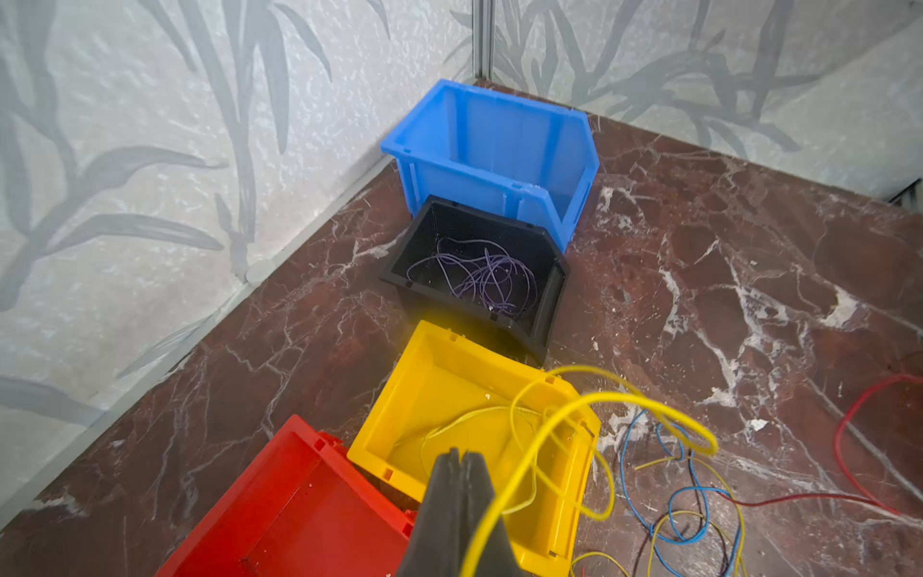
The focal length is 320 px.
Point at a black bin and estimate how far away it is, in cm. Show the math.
Position in the image: (543, 309)
Endpoints: (404, 233), (556, 305)
Apparent size = sqrt((556 - 404)^2 + (305 - 233)^2) = 168 px
True size ≈ 18.2 cm
Depth = focal length * true size / apparent size = 320 * 18.2 / 168 = 34.7 cm
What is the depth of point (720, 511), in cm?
28.1
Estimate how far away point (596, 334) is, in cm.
37.0
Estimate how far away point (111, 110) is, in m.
0.278
